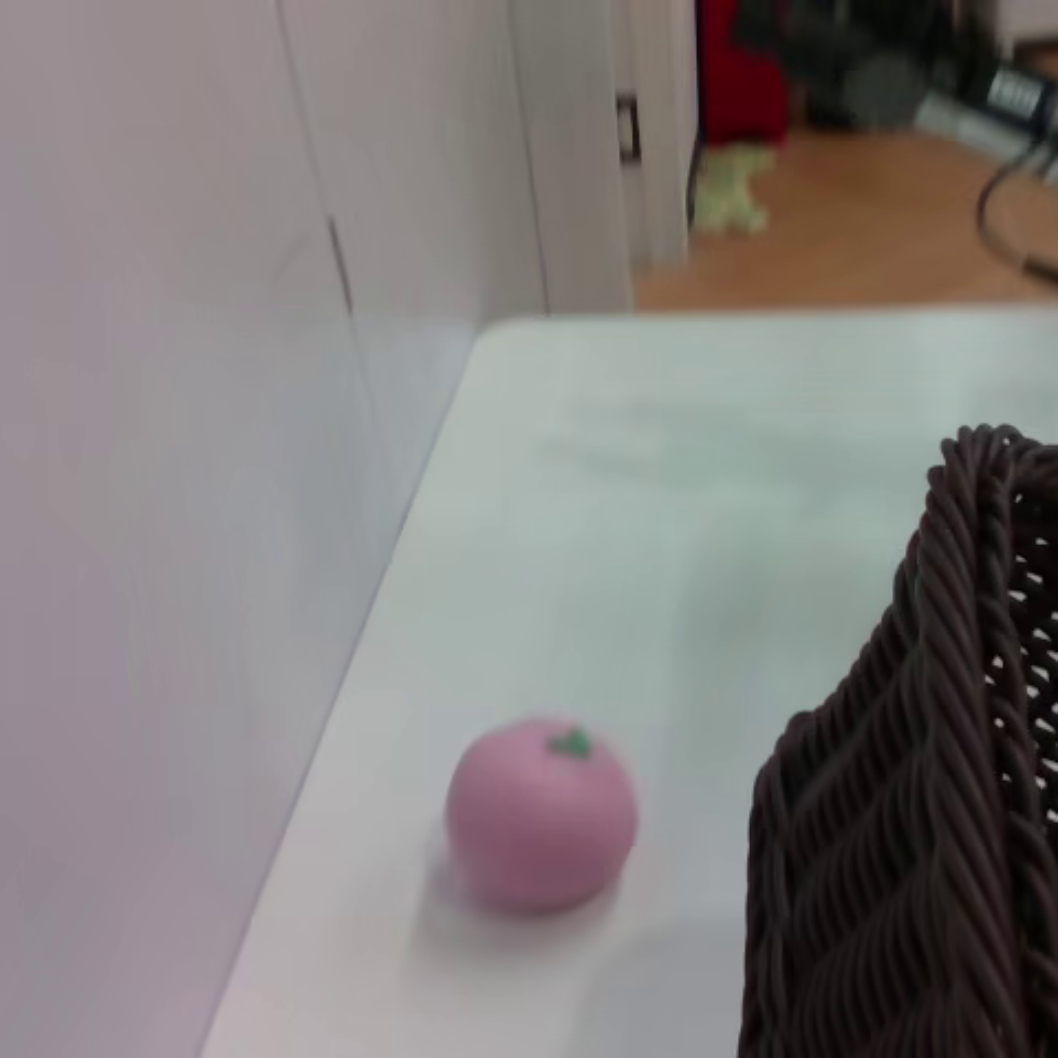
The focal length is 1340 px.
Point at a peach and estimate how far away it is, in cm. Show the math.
Position in the image: (543, 812)
Endpoints: (542, 717), (542, 913)
Size in the image = 913 - 717 = 196 px
True size ≈ 6.5 cm
Depth = focal length × true size / size in the image = 1340 × 6.5 / 196 = 44.4 cm
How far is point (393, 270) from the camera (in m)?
0.648
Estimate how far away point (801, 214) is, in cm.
253.1
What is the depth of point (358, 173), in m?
0.603
